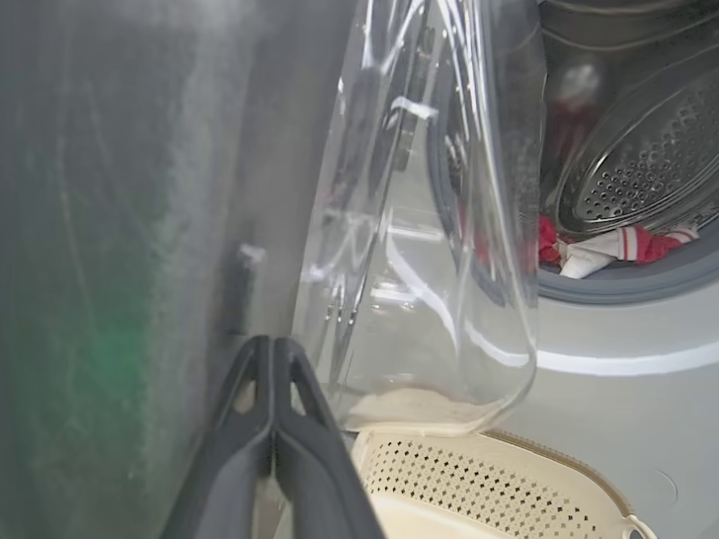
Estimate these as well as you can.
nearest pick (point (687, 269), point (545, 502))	point (687, 269)
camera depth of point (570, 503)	0.555 metres
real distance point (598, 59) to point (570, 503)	0.539 metres
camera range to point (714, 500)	0.574 metres
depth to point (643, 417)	0.544 metres
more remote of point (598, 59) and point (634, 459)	point (598, 59)
